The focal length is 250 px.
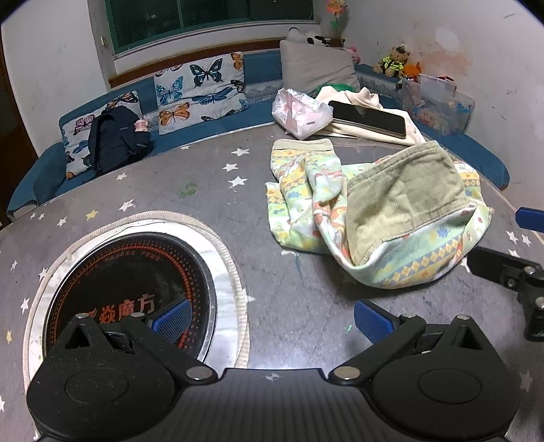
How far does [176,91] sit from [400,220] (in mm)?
1669

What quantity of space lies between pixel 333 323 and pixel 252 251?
0.371 ft

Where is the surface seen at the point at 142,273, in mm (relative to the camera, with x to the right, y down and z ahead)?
(-148, 39, 260)

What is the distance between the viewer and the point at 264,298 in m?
0.227

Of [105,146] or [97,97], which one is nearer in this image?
[105,146]

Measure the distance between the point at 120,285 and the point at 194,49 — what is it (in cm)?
232.7

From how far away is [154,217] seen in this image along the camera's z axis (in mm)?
321

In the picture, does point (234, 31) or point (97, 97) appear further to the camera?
point (234, 31)

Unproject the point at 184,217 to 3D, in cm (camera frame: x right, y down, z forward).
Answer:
(-11.6, -2.9, 31.4)

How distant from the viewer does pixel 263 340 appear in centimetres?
19.9

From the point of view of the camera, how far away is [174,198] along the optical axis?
13.54 inches

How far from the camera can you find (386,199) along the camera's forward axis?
0.184 m

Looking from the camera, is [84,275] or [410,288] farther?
[84,275]

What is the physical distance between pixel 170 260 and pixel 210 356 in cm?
12.6

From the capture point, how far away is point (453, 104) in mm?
1005

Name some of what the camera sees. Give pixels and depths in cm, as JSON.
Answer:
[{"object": "phone", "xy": [367, 117], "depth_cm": 44.1}, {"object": "white plastic bag", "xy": [299, 112], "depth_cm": 39.7}, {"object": "round induction cooker", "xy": [125, 289], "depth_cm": 24.6}, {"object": "grey star-print table", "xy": [190, 177], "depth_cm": 37.9}, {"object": "crumpled pale-green patterned garment", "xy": [401, 261], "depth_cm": 19.0}]

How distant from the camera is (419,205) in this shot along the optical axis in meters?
0.183

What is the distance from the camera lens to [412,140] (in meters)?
0.408
